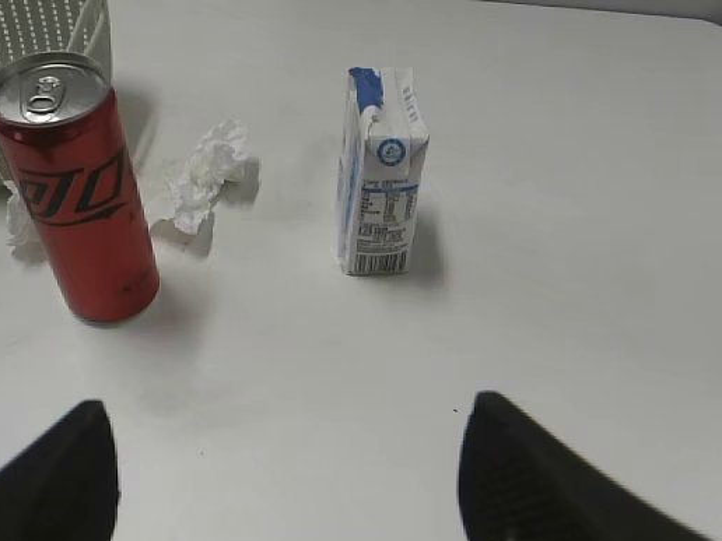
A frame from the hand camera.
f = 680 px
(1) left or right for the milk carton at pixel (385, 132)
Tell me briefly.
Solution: right
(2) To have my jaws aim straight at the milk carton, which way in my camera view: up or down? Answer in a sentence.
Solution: Shift up.
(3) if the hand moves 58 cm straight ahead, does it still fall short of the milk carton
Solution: No.
